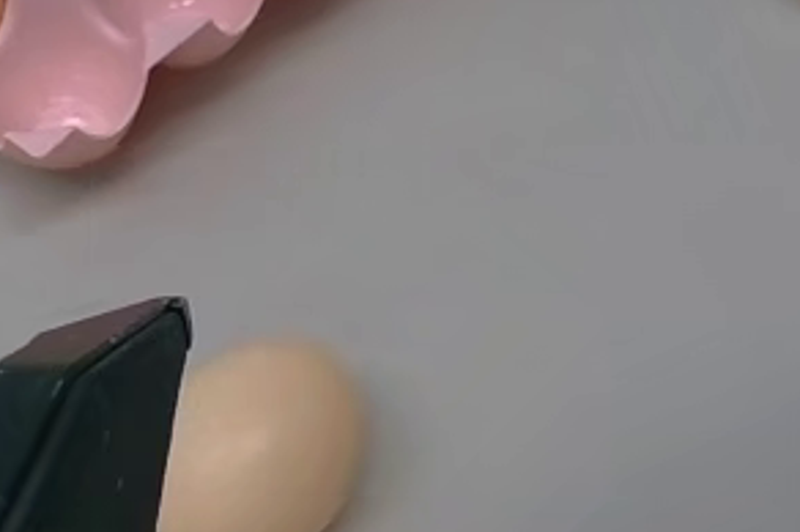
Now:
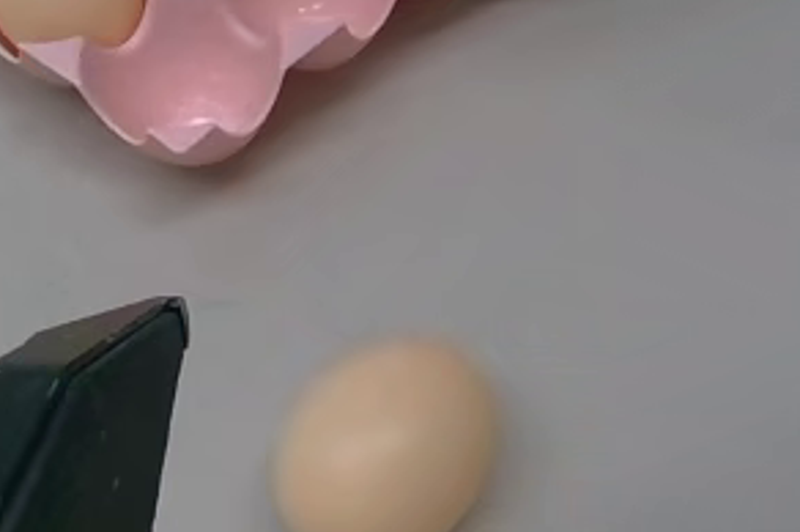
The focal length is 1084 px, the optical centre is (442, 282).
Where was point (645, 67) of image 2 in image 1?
[525, 55]
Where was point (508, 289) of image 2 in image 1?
[383, 285]
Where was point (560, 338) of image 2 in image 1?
[435, 334]
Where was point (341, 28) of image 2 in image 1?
[208, 23]
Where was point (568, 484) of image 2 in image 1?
[441, 481]
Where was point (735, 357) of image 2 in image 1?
[610, 347]
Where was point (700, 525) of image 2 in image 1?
[572, 517]
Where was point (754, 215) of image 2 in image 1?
[632, 202]
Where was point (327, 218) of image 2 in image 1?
[200, 219]
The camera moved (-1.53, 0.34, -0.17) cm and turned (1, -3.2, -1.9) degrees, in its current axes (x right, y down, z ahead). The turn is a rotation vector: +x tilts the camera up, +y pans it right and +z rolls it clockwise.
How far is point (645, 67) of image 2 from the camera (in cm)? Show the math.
In image 1: (525, 55)
Lens distortion: small
Without the rotation = (525, 55) rotated by (-1, 3.2, 1.9) degrees = (593, 77)
Parallax in x = 593 - 645 = -52 px
Pixels from centre = 593 - 442 = 151 px
Depth = (focal length · move right - pixels from centre · move ahead) / parallax = (1084 · (-1.53) - 151 · (-0.17)) / (-52) = (-1658.52 - (-25.67)) / (-52) = -1632.85 / (-52) = 31.4 cm
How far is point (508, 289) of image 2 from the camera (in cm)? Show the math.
In image 1: (383, 285)
Lens distortion: small
Without the rotation = (383, 285) rotated by (-1, 3.2, 1.9) degrees = (443, 303)
Parallax in x = 443 - 508 = -65 px
Pixels from centre = 443 - 442 = 1 px
Depth = (focal length · move right - pixels from centre · move ahead) / parallax = (1084 · (-1.53) - 1 · (-0.17)) / (-65) = (-1658.52 - (-0.17)) / (-65) = -1658.35 / (-65) = 25.5 cm
